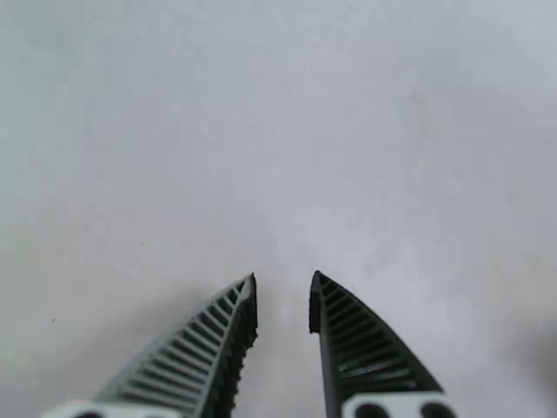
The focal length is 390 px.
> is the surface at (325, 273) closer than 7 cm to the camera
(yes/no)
no
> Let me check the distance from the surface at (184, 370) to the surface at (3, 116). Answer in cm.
~12.7 cm
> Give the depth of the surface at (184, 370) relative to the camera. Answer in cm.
~8.6 cm
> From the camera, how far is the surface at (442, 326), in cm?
~15.1 cm
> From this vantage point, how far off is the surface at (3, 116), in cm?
~14.9 cm
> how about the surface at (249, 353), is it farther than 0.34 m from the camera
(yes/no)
no
